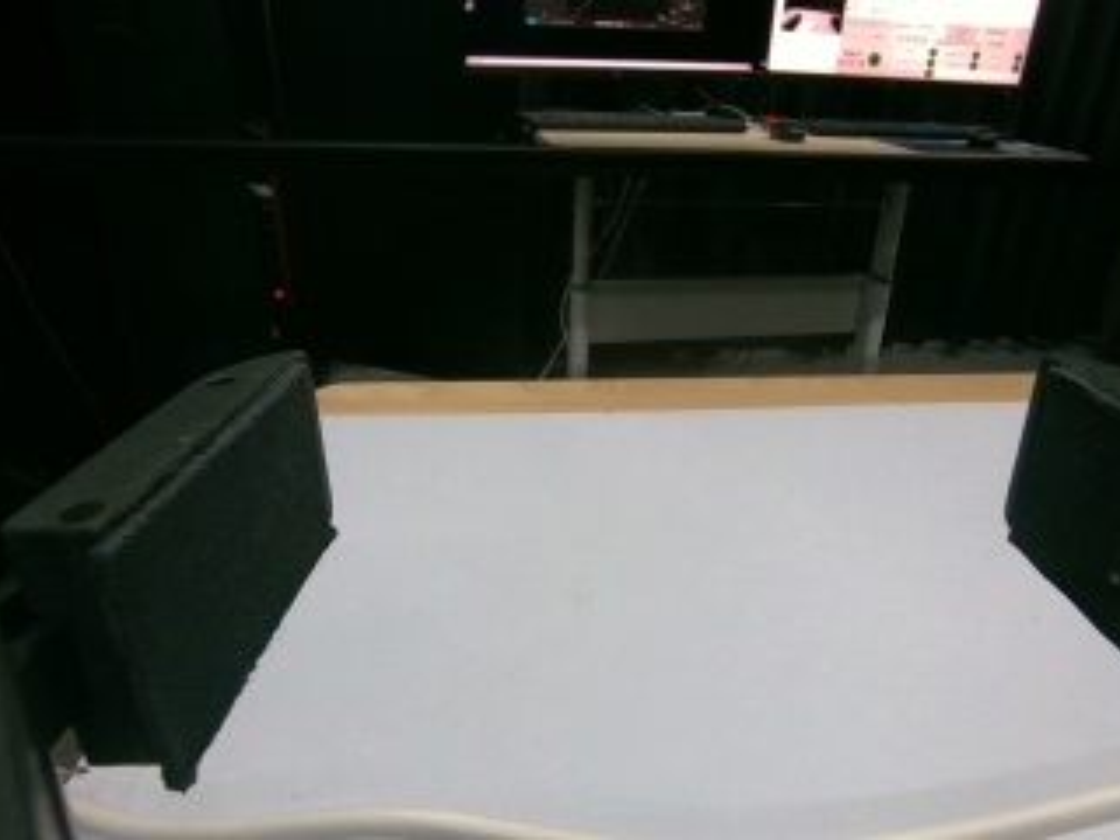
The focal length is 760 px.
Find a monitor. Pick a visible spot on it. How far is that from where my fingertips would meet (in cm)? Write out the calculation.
Where the fingertips would meet: at (680, 433), depth ≈ 11.2 cm
Monitor: at (866, 40), depth ≈ 164.3 cm
Forward = object depth - fingertip depth = 164.3 - 11.2 = 153.1 cm
Right of the fingertips ≈ 54.1 cm
Down from the fingertips ≈ -83.0 cm
Distance = √(forward² + right² + down²) = √(153.1² + 54.1² + (-83.0)²) = 182.4 cm
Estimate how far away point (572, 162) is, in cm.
104.5
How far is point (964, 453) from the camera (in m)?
0.461
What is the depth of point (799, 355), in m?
2.431
